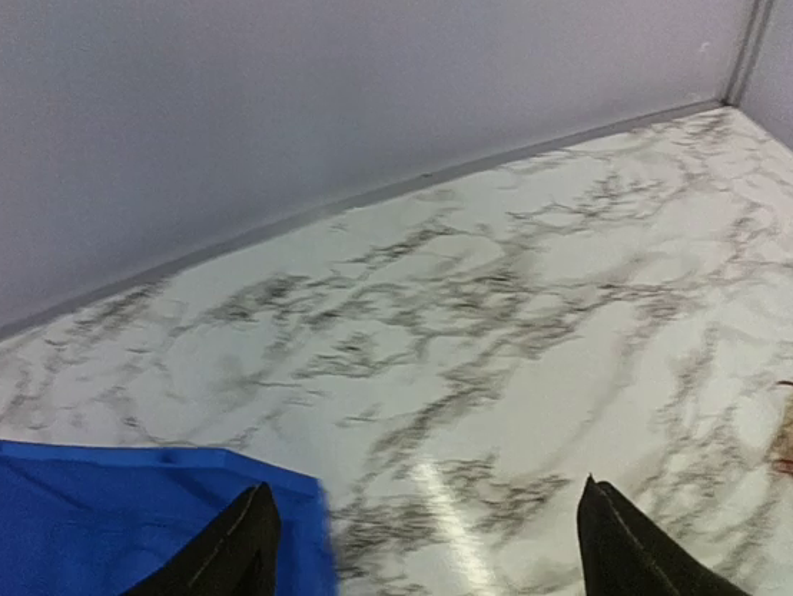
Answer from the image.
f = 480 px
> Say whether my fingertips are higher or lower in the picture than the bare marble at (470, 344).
Lower.
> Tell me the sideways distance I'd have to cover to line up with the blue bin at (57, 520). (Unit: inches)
11.0in to the left.
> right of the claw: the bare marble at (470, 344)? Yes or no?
Yes.
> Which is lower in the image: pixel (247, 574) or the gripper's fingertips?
Pixel (247, 574).
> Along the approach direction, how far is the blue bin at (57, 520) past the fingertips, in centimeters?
~8.9cm.
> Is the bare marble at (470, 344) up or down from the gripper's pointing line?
Down.
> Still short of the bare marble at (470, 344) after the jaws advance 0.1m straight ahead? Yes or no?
Yes.
